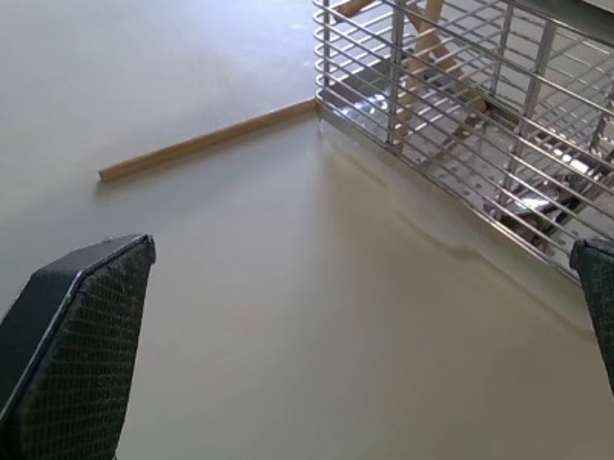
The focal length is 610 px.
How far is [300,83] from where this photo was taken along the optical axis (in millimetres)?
421

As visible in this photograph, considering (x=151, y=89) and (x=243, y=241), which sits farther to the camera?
(x=151, y=89)

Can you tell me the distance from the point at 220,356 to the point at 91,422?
20.1cm

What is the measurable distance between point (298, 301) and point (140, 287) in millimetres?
198

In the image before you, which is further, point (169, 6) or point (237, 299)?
point (169, 6)

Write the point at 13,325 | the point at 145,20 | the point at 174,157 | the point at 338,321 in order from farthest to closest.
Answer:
the point at 145,20, the point at 174,157, the point at 338,321, the point at 13,325

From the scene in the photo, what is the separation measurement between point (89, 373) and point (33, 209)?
304mm

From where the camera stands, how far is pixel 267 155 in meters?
0.369

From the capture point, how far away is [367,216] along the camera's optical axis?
12.97 inches

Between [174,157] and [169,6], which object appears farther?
[169,6]

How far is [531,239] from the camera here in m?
0.307

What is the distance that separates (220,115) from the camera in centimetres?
39.8

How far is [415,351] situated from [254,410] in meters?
0.075

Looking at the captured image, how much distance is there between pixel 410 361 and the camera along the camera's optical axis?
0.267m

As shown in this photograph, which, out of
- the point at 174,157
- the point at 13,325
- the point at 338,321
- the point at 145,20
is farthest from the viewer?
the point at 145,20

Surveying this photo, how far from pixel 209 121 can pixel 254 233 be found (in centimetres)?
10.7

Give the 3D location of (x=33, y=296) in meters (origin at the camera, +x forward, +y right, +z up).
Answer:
(0.073, -0.034, -0.008)

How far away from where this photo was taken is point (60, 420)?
64 millimetres

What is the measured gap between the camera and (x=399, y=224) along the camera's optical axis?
325mm

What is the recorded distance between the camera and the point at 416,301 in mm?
289

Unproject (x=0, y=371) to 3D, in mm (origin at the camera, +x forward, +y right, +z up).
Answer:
(61, -32, -15)

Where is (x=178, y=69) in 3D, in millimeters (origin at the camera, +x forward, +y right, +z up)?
(439, -95, 118)
